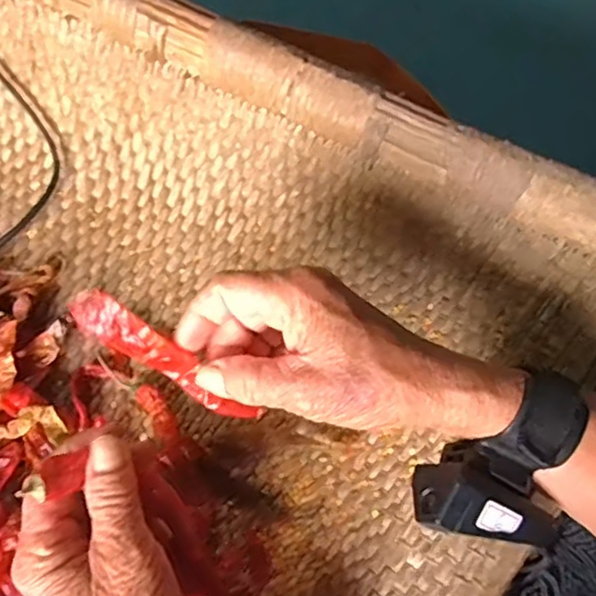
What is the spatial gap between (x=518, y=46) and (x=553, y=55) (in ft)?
0.28

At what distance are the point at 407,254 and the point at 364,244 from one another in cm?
2.9

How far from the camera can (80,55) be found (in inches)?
17.91

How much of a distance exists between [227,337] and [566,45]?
4.949 feet

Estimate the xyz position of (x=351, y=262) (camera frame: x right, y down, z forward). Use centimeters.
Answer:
(3.6, -2.4, 42.5)

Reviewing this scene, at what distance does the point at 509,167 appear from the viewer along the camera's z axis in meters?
0.38

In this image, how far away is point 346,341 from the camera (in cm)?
27.7

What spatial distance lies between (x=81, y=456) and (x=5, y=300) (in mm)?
178

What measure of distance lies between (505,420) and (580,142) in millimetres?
1552

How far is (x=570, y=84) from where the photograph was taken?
1550 millimetres

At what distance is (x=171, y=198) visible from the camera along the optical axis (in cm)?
46.1

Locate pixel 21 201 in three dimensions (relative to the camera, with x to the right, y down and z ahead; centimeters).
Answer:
(-20.9, -7.3, 48.2)

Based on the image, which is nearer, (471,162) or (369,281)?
(471,162)

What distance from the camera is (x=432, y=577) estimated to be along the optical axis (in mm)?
341

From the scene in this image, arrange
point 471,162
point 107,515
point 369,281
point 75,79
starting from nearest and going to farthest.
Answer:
point 107,515
point 471,162
point 369,281
point 75,79

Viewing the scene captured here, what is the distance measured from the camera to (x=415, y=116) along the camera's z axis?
386 mm

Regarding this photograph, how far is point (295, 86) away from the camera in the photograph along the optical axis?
400mm

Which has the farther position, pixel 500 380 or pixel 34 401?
pixel 34 401

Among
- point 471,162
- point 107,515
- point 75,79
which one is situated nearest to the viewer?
point 107,515

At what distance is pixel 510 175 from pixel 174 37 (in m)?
0.23

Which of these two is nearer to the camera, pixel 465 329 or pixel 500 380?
pixel 500 380

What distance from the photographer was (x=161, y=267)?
0.45m

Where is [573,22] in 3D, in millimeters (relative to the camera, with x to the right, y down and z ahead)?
(638, -638, 1472)
